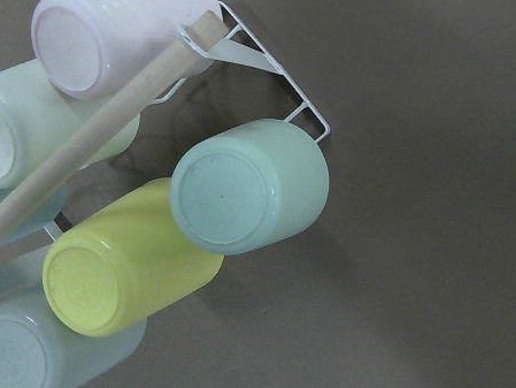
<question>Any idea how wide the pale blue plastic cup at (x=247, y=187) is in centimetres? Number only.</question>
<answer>5.9</answer>
